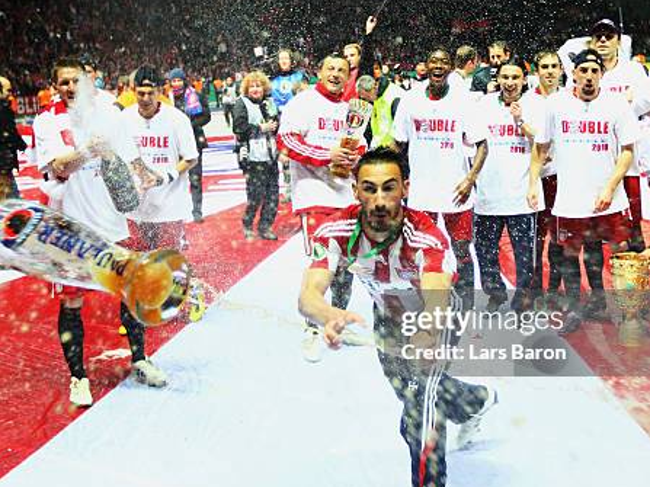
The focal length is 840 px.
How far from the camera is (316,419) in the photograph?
4.42 metres

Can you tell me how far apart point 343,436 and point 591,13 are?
84.0ft

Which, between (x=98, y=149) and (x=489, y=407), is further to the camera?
(x=98, y=149)

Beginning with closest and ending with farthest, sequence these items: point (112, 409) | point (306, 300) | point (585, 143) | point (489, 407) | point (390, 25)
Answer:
point (306, 300) → point (489, 407) → point (112, 409) → point (585, 143) → point (390, 25)

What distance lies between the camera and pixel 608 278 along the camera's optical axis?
23.9 ft

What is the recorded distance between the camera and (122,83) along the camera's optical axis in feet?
37.4

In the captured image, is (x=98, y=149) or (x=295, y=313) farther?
(x=295, y=313)

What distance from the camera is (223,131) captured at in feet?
88.5

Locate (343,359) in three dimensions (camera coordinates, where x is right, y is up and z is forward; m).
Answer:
(0.12, -0.76, 5.49)

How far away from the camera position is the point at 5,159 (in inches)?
339

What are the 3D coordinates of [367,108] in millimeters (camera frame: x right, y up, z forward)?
(289, 927, 5776)

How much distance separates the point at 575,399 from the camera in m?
4.68

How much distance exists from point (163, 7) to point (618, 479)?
45381 mm

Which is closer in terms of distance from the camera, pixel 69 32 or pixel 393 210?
pixel 393 210

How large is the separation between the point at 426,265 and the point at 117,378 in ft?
9.00

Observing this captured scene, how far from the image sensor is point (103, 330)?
6389mm

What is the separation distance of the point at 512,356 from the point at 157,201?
2.63 m

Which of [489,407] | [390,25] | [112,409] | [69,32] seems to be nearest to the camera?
[489,407]

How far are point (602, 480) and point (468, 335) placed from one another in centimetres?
226

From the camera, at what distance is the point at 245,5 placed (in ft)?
146

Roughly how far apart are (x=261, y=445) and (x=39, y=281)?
4716 mm

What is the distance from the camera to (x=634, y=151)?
585cm

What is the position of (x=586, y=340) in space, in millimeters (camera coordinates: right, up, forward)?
(1767, -658, 5749)
